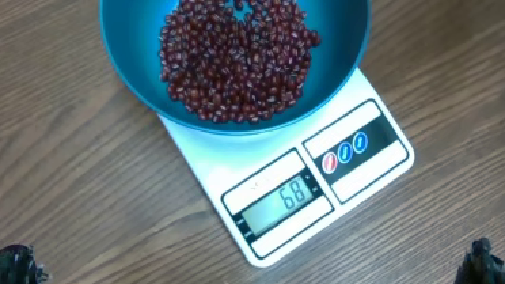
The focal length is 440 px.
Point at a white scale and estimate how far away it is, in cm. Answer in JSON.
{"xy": [287, 177], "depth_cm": 32.9}
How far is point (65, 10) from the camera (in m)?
0.38
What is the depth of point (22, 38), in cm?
36.9
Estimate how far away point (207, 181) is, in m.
0.32
